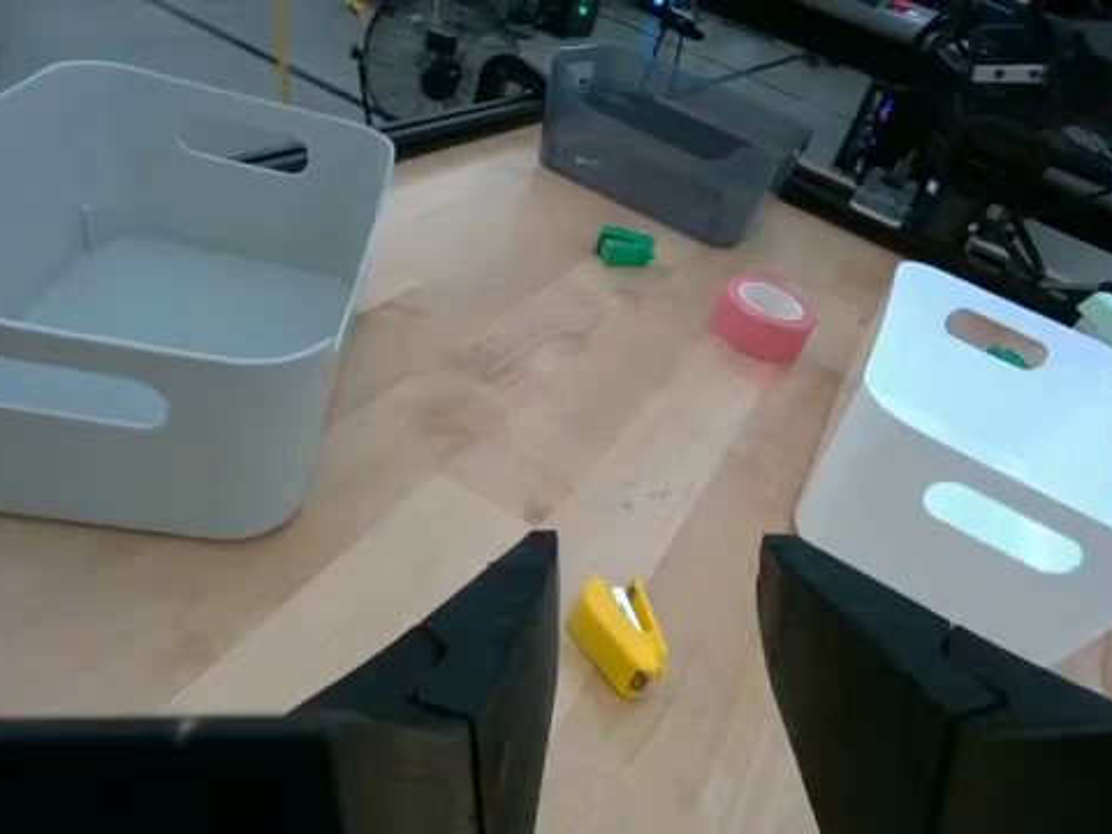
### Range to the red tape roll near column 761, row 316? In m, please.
Somewhere near 0.447 m.

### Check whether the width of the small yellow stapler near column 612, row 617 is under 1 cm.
no

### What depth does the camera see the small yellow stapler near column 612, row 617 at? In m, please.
0.250 m, roughly.

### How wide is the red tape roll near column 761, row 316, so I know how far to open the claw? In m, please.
About 0.059 m, judging by the image.

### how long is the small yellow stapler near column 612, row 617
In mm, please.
It measures roughly 38 mm.

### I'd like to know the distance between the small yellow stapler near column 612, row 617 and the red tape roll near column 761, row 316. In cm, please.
About 25.4 cm apart.

